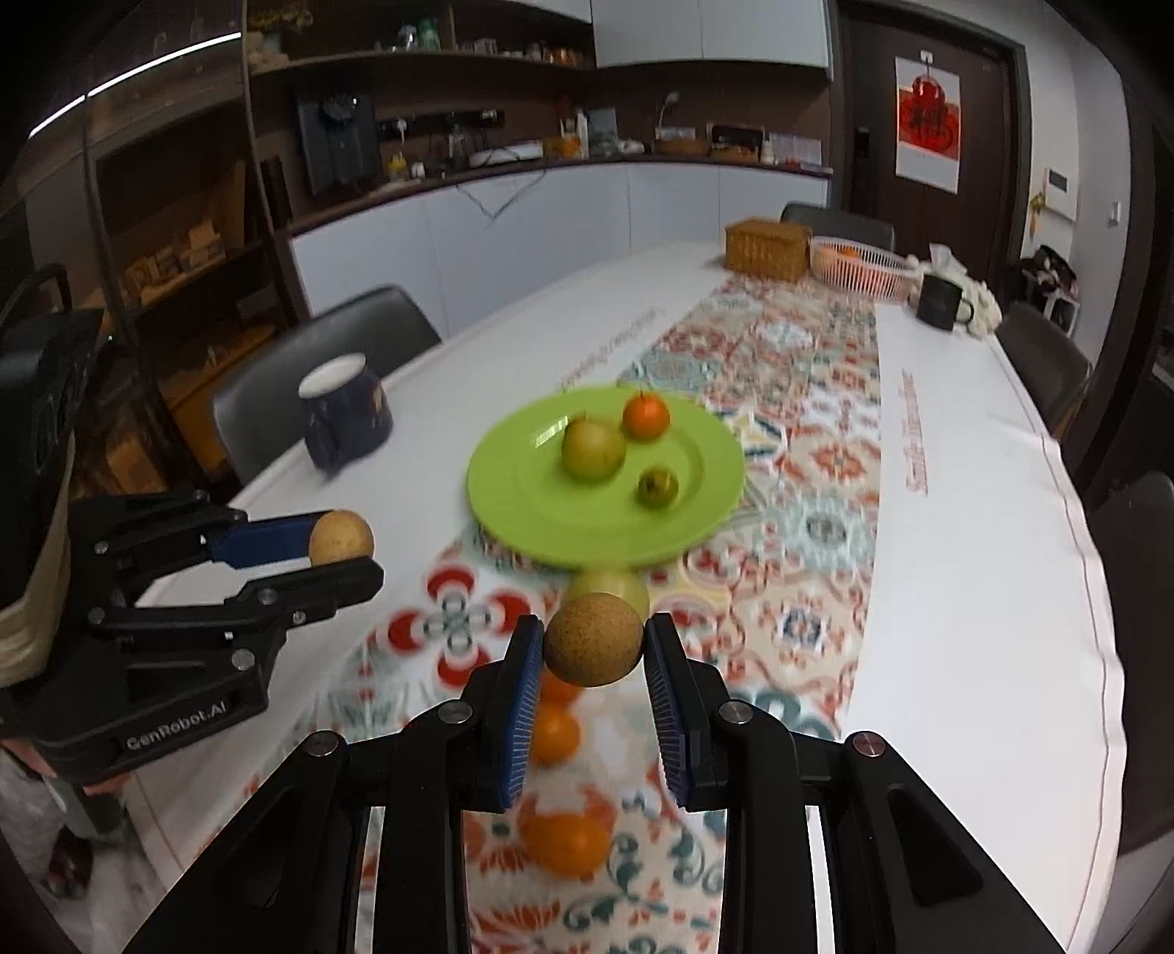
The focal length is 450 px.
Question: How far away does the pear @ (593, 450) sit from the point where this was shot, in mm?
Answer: 332 millimeters

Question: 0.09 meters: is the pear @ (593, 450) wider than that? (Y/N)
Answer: N

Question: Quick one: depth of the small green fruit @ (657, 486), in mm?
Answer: 315 millimeters

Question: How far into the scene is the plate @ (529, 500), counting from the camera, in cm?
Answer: 34.6 centimeters

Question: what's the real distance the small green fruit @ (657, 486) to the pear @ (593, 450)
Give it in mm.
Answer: 55 millimeters

